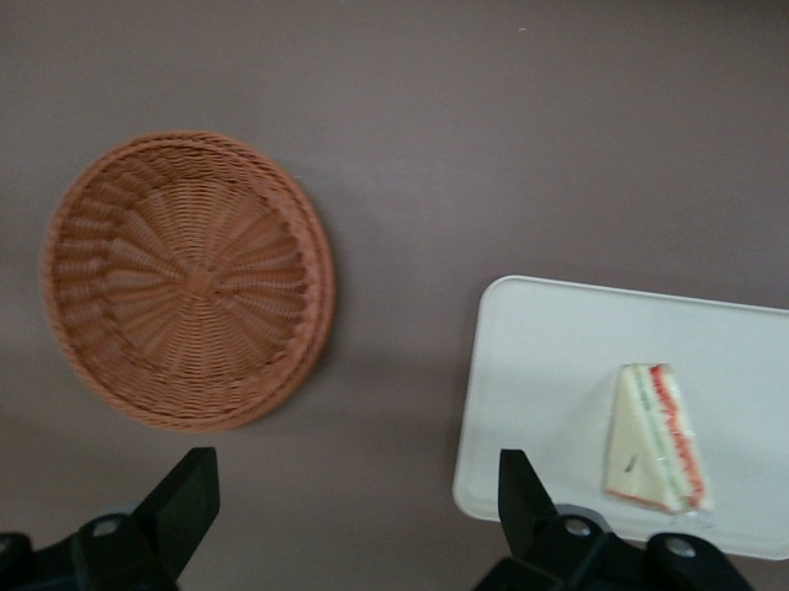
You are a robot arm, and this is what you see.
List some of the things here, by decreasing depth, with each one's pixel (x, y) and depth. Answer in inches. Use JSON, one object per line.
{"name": "white plastic tray", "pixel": [547, 355], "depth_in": 19.8}
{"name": "brown wicker basket", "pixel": [189, 278], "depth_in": 19.7}

